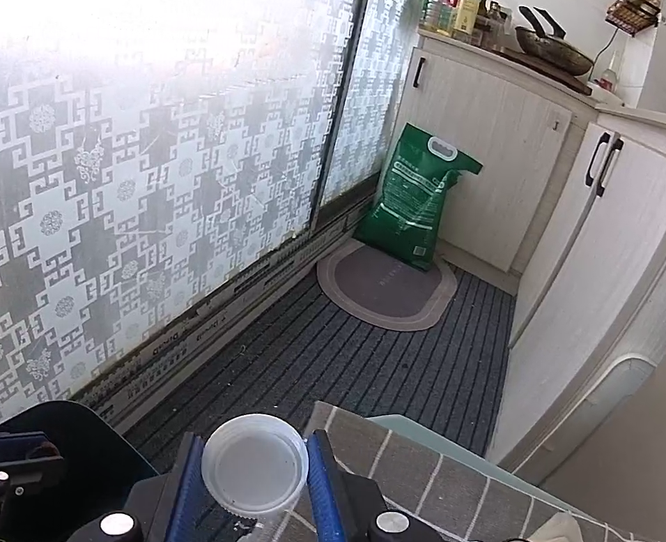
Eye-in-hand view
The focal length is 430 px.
Measured in 3D, the distance from the white lid at 253,464 to the spot at 349,111 is 111.8 centimeters.
From the viewpoint of this photo, the white lid at 253,464 is 10.9 centimeters away.
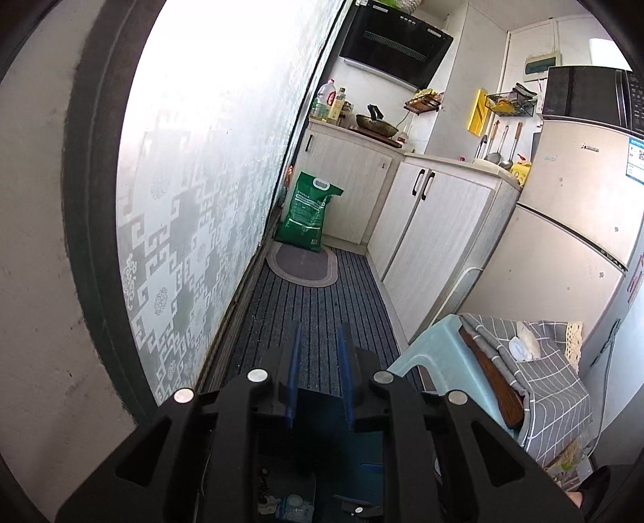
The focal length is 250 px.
Measured in 3D, the distance from the bin at 338,427 to the crumpled white tissue at 521,348 is 31.6 centimeters.
From the viewpoint of this photo, the striped floor mat at 322,305 is 99.8 centimeters away.
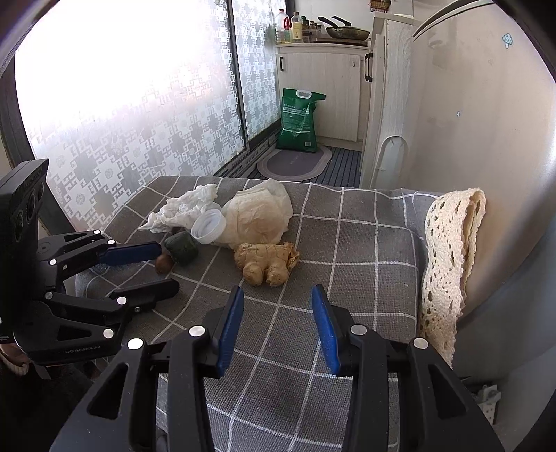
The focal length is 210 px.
Measured in 3D, the distance from the spot at 232,101 to the spot at 455,206 is 100.6 centimeters.
From the viewpoint of this photo, the spot at 322,295 is 10.5 centimeters away.
